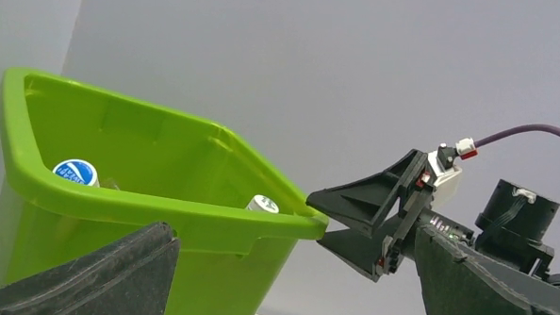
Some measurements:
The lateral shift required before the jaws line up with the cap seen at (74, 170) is 164 millimeters left.
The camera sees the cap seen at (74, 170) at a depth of 292 millimeters.
